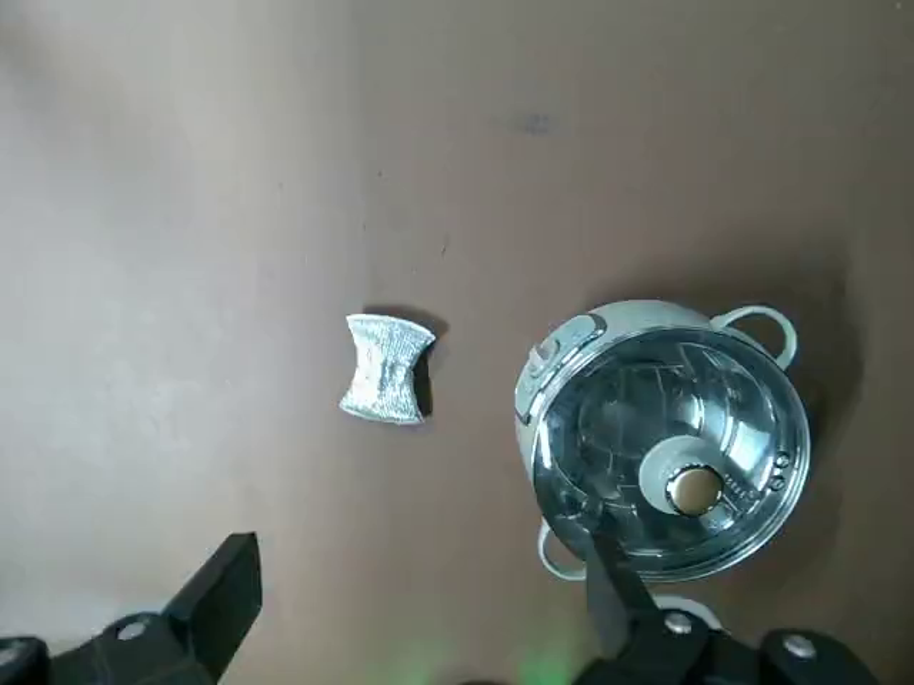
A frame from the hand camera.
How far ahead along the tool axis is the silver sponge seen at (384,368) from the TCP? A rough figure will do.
About 43 cm along the axis.

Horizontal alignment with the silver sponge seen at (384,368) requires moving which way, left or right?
My answer: left.

